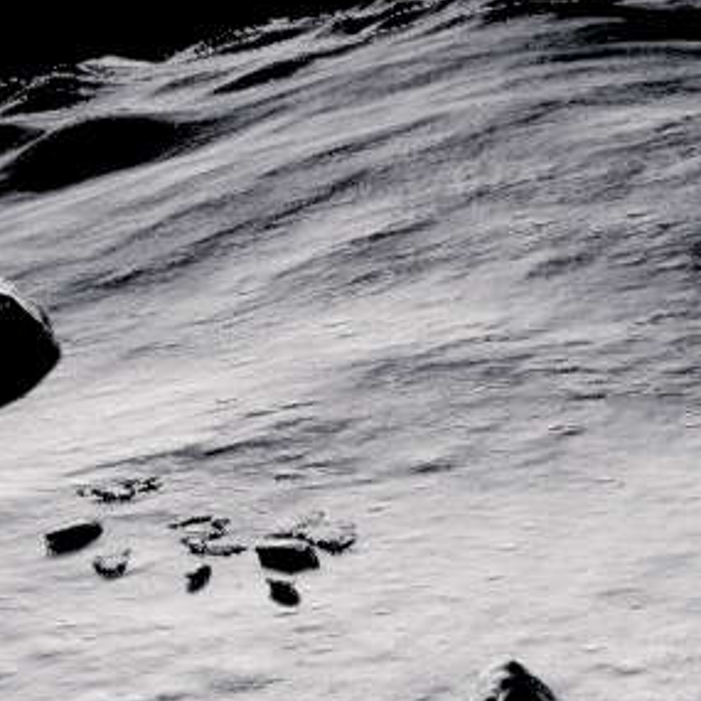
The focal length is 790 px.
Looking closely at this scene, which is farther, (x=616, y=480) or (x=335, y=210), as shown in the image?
(x=335, y=210)

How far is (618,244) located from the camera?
42277mm

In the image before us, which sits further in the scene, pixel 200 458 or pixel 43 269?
pixel 43 269

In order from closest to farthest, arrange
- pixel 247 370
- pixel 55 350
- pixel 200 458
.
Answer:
pixel 200 458
pixel 247 370
pixel 55 350

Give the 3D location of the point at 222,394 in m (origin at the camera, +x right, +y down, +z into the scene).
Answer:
(-4.99, 1.86, 30.93)

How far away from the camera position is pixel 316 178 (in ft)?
269

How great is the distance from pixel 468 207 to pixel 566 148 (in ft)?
45.4

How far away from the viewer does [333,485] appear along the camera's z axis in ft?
68.3

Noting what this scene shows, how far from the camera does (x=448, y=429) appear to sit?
77.8ft

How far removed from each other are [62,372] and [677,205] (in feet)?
122

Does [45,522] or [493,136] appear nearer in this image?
[45,522]

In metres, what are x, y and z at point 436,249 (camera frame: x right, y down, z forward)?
(5.41, -6.05, 49.95)

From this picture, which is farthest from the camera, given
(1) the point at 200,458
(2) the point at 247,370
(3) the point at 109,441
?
(2) the point at 247,370

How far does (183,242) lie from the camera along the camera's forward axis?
73.4 metres

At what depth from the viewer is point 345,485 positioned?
20712 mm

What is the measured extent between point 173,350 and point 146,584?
29.6 metres

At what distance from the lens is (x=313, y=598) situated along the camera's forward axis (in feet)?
47.6

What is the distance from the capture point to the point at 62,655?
43.2ft

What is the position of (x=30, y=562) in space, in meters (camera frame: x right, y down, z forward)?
(-7.27, 4.87, 17.67)

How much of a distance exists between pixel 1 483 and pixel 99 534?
6969 millimetres

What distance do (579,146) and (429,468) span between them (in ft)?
168

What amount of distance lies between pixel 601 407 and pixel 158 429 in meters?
15.2

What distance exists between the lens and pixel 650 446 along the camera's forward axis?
2093 cm
